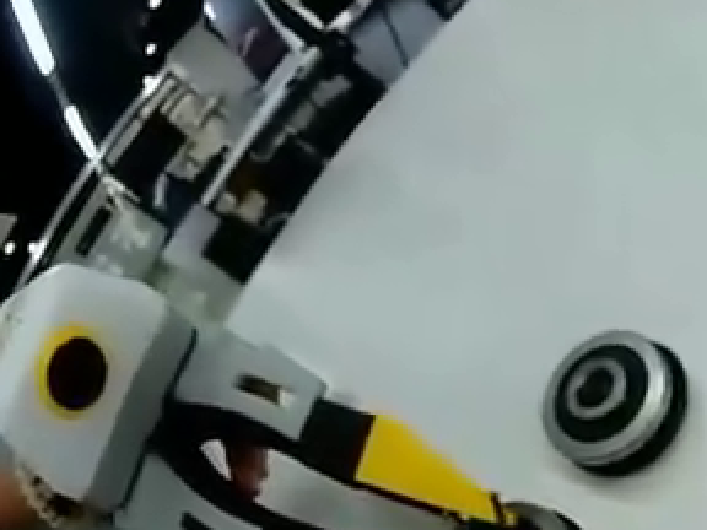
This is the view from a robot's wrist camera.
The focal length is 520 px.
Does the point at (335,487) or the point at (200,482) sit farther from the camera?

point at (335,487)

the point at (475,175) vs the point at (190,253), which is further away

point at (190,253)

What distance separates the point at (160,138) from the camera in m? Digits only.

3.56

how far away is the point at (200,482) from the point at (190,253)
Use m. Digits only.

3.73

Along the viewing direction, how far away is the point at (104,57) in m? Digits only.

4.19

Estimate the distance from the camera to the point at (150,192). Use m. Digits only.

3.61

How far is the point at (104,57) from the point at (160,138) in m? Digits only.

1.53

